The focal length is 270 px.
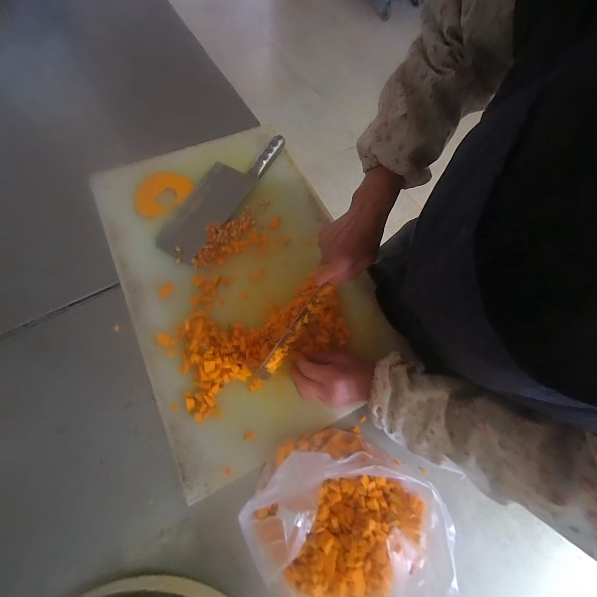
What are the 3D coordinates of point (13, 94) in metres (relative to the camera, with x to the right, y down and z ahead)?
(-0.991, -0.709, 0.923)

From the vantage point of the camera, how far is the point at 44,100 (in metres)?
0.99

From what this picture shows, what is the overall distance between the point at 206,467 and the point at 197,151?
563 millimetres

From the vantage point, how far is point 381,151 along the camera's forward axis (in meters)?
0.28

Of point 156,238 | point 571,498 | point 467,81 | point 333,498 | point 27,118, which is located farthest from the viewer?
point 27,118

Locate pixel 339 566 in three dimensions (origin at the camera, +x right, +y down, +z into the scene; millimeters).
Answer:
(45, 298, 296)

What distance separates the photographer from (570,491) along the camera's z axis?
0.21 m

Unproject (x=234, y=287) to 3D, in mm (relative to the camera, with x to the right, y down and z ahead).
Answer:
(-104, -18, 435)

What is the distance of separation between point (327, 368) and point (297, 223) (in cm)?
27.7

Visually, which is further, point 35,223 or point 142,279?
point 35,223

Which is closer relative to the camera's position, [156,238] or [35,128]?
[156,238]

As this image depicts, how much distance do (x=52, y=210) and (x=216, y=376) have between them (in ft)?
4.04

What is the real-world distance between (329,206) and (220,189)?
119.5cm

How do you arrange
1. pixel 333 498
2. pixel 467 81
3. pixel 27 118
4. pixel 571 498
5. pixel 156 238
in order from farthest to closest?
pixel 27 118 > pixel 156 238 > pixel 333 498 > pixel 467 81 > pixel 571 498

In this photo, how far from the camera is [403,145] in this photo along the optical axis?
0.899 ft

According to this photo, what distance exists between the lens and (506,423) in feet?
0.81

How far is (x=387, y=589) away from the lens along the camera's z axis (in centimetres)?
28.3

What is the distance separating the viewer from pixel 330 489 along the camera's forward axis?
1.044 feet

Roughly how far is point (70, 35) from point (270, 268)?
121.7 centimetres

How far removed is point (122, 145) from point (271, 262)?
125.4 centimetres

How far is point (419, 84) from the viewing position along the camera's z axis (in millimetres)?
269

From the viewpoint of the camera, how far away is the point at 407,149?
27.3 centimetres

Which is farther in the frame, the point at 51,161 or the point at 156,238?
the point at 51,161
